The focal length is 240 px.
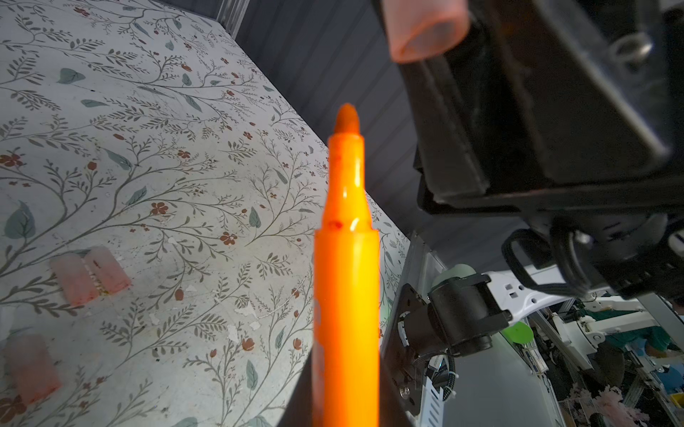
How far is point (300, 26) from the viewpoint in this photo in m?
0.59

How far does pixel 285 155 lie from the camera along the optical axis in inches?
18.36

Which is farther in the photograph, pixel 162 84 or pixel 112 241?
pixel 162 84

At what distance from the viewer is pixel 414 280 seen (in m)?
0.52

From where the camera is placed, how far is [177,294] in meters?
0.23

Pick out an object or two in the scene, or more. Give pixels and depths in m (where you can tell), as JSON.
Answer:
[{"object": "pinkish translucent pen cap", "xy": [426, 29], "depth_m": 0.048}, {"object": "orange pen", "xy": [346, 277]}]

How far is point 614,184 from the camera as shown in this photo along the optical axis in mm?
60

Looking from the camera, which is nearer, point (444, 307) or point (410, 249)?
point (444, 307)

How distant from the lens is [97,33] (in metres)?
0.33

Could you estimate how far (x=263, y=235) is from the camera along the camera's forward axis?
329mm

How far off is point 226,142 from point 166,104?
3.47 inches

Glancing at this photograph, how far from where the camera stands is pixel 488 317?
0.30 metres

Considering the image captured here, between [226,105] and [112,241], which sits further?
[226,105]

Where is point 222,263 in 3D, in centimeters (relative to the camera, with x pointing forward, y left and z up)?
(27.1, 13.5, -5.3)

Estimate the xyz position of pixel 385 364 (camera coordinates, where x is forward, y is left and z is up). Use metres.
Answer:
(0.076, -0.014, -0.045)

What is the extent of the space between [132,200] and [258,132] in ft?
0.81

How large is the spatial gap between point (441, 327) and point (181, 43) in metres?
0.64

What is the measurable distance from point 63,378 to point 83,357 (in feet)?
0.04
